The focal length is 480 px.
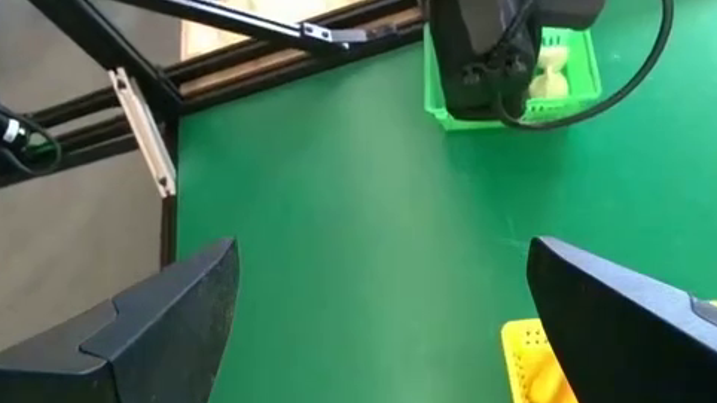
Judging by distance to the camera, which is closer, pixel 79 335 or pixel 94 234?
pixel 79 335

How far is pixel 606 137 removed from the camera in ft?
1.509

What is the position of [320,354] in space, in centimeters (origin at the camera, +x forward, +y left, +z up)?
(44.5, 3.5, -13.9)

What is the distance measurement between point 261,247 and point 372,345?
15.6 cm

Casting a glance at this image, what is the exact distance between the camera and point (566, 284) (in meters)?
0.095

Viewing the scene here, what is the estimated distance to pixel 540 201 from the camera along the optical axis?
1.480ft

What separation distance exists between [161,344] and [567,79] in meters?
0.466

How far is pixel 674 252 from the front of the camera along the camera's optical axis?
0.405m

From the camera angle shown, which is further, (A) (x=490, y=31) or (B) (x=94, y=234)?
(B) (x=94, y=234)

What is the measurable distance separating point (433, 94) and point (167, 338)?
431 millimetres

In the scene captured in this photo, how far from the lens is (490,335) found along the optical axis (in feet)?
1.363

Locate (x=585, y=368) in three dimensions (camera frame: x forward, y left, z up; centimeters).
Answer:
(9.0, -4.2, -3.1)

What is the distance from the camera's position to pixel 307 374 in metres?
0.441

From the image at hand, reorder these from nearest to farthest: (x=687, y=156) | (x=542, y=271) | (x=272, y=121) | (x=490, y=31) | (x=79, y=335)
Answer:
1. (x=79, y=335)
2. (x=542, y=271)
3. (x=490, y=31)
4. (x=687, y=156)
5. (x=272, y=121)

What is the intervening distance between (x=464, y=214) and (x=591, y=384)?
38.1 cm

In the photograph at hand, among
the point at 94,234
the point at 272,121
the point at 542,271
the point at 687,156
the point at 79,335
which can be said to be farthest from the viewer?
the point at 94,234

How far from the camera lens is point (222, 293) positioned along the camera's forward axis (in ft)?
0.310

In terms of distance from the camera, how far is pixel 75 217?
169.8cm

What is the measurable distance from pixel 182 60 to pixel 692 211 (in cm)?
59.9

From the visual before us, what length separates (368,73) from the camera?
1.852 ft

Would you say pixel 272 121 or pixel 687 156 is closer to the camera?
pixel 687 156

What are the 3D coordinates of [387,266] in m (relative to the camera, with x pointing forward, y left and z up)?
(0.463, -0.027, -0.062)

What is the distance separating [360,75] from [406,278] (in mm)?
251
